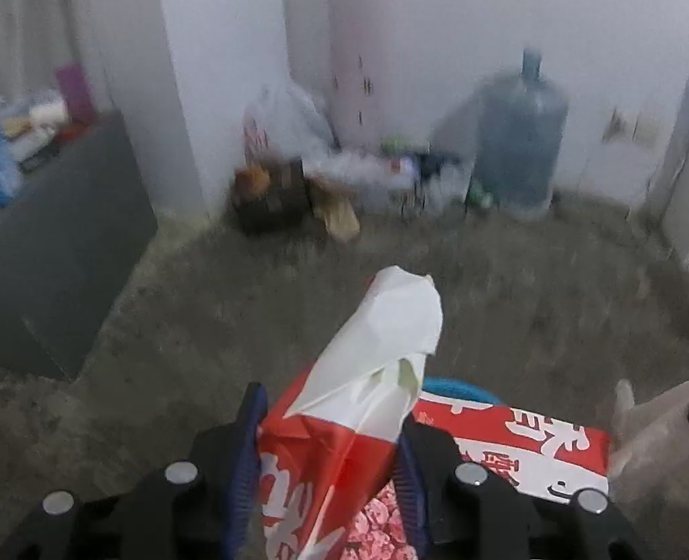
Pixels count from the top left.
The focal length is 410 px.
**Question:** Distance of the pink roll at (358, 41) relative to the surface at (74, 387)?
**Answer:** 1128 millimeters

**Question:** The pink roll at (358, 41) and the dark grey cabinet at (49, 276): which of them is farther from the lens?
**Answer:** the pink roll

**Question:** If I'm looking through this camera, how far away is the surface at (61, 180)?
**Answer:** 657 millimeters

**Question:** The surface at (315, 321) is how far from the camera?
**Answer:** 867 millimeters

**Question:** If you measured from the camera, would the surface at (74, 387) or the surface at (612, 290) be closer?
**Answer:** the surface at (74, 387)

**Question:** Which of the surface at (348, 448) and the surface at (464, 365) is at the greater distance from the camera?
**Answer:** the surface at (464, 365)

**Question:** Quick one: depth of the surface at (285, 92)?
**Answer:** 1133 millimeters

